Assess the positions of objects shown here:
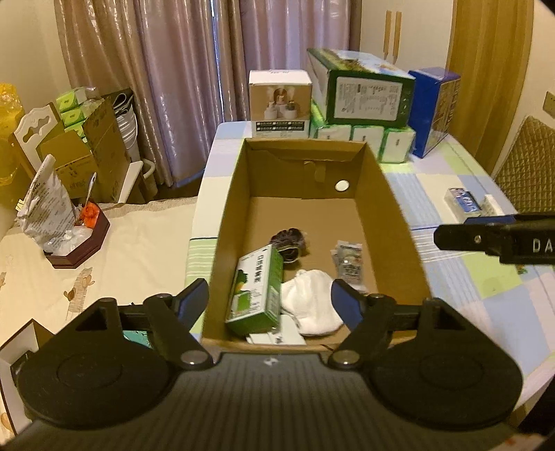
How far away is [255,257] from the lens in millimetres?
350

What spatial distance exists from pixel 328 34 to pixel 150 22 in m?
1.032

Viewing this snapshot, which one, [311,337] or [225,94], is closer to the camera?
[311,337]

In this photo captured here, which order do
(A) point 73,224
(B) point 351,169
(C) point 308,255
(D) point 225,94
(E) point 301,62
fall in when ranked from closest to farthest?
(C) point 308,255, (B) point 351,169, (A) point 73,224, (E) point 301,62, (D) point 225,94

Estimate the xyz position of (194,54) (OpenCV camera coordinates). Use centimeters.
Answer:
(-43.9, -94.3, 121.5)

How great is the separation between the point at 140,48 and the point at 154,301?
159.6 centimetres

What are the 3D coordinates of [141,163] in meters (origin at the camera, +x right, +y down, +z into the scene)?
(-0.695, -0.303, 1.249)

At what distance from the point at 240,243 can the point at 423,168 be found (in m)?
0.508

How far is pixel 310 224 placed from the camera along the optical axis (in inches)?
17.95

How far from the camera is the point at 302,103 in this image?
0.521m

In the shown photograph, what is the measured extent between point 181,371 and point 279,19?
155.1 cm

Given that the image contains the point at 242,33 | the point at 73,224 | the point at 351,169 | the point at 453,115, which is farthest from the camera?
the point at 242,33

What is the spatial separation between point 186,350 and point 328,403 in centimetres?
4.0

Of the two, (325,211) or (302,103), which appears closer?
(325,211)

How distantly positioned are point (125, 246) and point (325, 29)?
1.508 m

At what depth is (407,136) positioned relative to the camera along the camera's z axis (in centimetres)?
53.8

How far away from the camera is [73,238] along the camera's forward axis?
0.717 meters

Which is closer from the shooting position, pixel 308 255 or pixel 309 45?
pixel 308 255

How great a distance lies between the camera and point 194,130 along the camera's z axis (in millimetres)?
1608

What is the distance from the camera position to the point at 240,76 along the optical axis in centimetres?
133.3

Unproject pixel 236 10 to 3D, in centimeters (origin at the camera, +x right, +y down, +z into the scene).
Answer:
(-18.5, -112.2, 103.8)

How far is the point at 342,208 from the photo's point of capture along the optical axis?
481 mm

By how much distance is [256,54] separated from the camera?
4.139 ft
